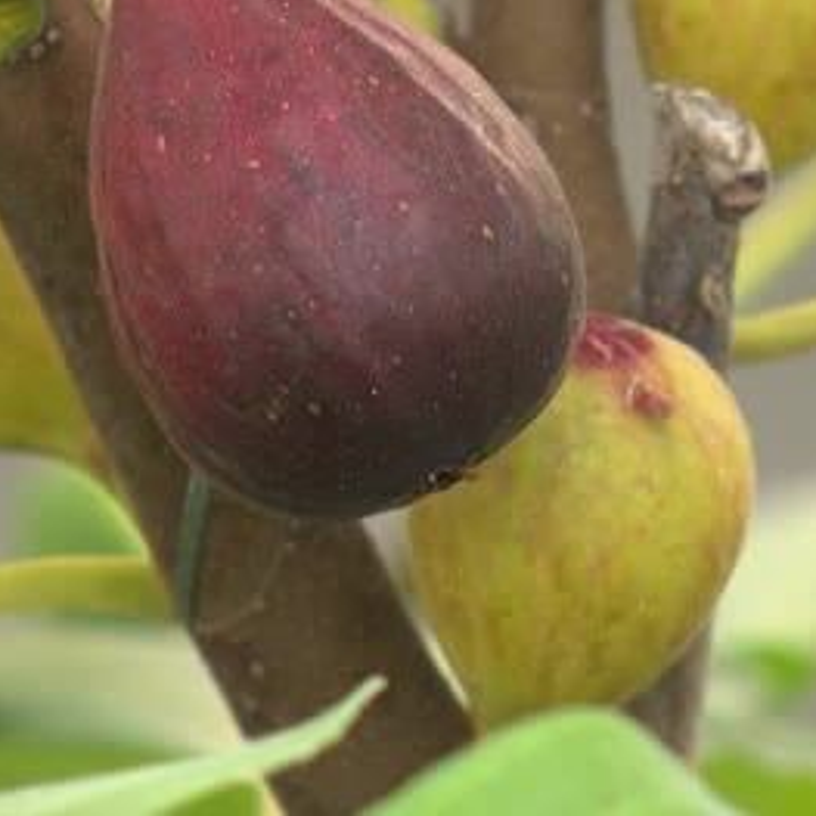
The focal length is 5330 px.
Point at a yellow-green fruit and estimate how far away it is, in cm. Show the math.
Pixel: (591, 532)
Endpoints: (473, 712), (702, 361)
Size in pixels = sqrt((702 - 473)^2 + (712 - 361)^2) = 419 px
Actual size ≈ 3.7 cm
Depth = focal length * actual size / size in pixels = 5330 * 3.7 / 419 = 47.1 cm
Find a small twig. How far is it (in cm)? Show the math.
Pixel: (696, 305)
Endpoints: (677, 752), (702, 94)
Size in pixels = sqrt((702 - 677)^2 + (752 - 94)^2) = 658 px
Actual size ≈ 6.1 cm
Depth = focal length * actual size / size in pixels = 5330 * 6.1 / 658 = 49.4 cm
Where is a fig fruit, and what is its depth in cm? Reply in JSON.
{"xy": [314, 221], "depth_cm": 42.8}
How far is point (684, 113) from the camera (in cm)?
49.0
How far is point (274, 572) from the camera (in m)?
0.485
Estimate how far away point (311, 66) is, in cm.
43.0
